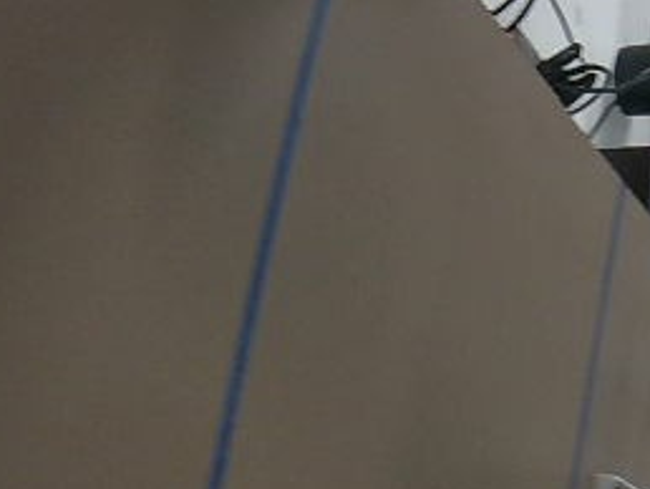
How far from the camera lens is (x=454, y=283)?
712 millimetres

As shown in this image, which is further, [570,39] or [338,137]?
[570,39]

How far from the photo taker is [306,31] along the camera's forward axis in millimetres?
593

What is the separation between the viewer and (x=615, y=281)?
92.4 centimetres

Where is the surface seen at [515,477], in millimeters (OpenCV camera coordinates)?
(129, 157, 776)

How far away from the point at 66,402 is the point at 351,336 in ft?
0.646

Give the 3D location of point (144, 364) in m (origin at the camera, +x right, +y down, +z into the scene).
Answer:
(-0.076, 0.051, 0.498)

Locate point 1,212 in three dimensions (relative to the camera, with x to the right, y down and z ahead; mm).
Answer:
(-118, -11, 441)

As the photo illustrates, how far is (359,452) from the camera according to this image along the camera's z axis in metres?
0.626

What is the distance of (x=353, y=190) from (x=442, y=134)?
0.331ft

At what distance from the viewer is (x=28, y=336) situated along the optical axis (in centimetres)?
45.0

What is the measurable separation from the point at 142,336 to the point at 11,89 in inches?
4.47

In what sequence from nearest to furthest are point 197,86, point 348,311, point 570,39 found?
point 197,86, point 348,311, point 570,39

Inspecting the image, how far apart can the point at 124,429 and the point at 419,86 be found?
289 millimetres

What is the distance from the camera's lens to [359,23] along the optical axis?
0.631m

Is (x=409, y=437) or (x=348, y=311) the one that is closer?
(x=348, y=311)

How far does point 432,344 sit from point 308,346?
12.1 centimetres

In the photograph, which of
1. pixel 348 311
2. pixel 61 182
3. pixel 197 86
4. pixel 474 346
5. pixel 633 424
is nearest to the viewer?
pixel 61 182

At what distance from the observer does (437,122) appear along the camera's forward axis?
0.696 m

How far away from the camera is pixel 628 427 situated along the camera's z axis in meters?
0.943

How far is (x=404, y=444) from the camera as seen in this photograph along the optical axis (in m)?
0.664

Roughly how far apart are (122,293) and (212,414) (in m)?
0.079
